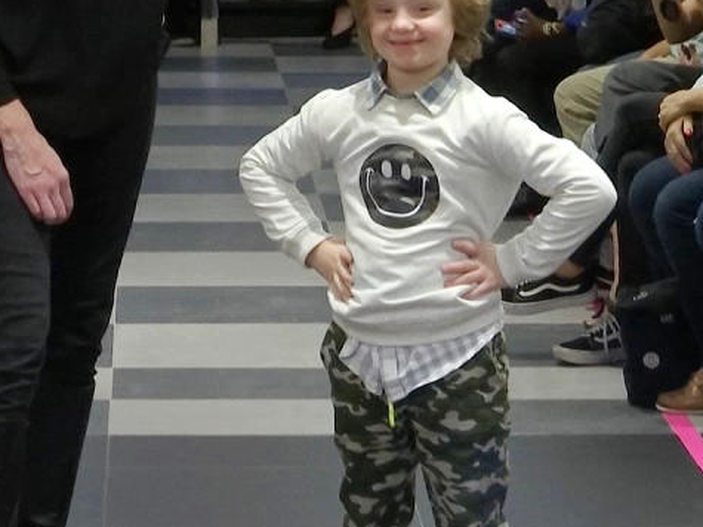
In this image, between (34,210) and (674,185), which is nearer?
(34,210)

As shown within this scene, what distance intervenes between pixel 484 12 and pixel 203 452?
185 cm

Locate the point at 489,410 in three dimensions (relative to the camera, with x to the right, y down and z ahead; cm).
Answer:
(20, 21, 307)

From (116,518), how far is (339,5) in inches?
297

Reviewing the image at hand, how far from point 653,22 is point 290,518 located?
265 cm

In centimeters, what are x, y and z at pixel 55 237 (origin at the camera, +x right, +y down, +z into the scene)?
(-47, -4, 343)

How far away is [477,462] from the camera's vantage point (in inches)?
122

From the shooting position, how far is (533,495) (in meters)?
4.47

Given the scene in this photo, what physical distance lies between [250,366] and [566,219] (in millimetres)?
2526

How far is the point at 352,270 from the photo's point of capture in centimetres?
311

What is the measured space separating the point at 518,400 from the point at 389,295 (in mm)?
2194

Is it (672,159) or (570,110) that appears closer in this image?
(672,159)

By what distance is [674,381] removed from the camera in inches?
202

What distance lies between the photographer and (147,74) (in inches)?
132

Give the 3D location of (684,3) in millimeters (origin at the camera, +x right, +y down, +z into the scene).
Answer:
(921, -719, 5955)

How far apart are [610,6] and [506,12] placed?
42.1 inches

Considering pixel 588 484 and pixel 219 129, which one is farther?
pixel 219 129

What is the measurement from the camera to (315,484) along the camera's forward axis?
4.49 meters

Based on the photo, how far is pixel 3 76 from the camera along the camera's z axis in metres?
3.20

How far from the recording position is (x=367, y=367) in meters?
3.10

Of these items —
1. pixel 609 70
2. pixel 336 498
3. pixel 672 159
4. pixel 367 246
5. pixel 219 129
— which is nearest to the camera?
pixel 367 246

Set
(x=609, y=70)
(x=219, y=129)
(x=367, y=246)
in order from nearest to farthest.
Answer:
(x=367, y=246)
(x=609, y=70)
(x=219, y=129)

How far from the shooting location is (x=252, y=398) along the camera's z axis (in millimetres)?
5168
